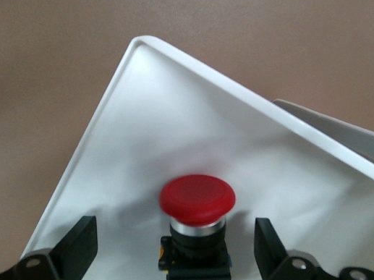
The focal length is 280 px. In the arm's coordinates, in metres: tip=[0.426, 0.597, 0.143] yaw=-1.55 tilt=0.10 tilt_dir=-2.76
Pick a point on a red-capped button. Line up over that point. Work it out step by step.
Red-capped button: pixel (197, 200)
Going straight down, the gripper lands at: (178, 225)
Gap right in the image ≈ 0.010 m
Gap up in the image ≈ 0.026 m
Image right, in the arm's axes = (cos(yaw), sin(yaw)) = (cos(-1.55), sin(-1.55)) = (0.021, -1.000)
Image up, in the arm's axes = (-sin(yaw), cos(yaw)) = (1.000, 0.021)
Move = gap right × image right + gap up × image up = 0.010 × (0.021, -1.000) + 0.026 × (1.000, 0.021) = (0.026, -0.009) m
Goal = tip + move = (0.426, 0.597) + (0.026, -0.009) = (0.452, 0.588) m
Length of the move = √(0.026² + (-0.009)²) = 0.028 m
Lined up to begin with (within 0.02 m)? 0.028 ≥ 0.02, so no
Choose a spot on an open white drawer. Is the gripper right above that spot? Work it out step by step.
Open white drawer: pixel (109, 115)
Going straight down, the gripper lands at: (178, 225)
Gap right in the image ≈ -0.035 m
Gap up in the image ≈ 0.068 m
Image right, in the arm's axes = (cos(yaw), sin(yaw)) = (cos(-1.55), sin(-1.55)) = (0.021, -1.000)
Image up, in the arm's axes = (-sin(yaw), cos(yaw)) = (1.000, 0.021)
Move = gap right × image right + gap up × image up = -0.035 × (0.021, -1.000) + 0.068 × (1.000, 0.021) = (0.067, 0.036) m
Goal = tip + move = (0.426, 0.597) + (0.067, 0.036) = (0.493, 0.633) m
Length of the move = √(0.067² + 0.036²) = 0.076 m
Lined up (within 0.02 m)? 0.076 ≥ 0.02, so no
